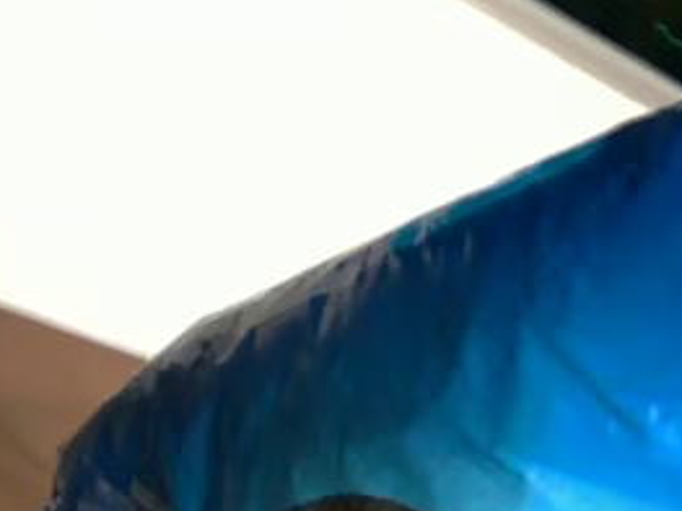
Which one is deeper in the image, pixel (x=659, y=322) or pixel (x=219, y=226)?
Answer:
It's pixel (x=219, y=226).
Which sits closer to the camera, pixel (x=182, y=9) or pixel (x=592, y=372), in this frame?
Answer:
Looks like pixel (x=592, y=372).
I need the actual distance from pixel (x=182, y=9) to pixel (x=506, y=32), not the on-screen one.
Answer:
Around 0.185 m, point to point.
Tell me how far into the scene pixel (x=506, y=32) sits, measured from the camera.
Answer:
Maybe 0.505 m.
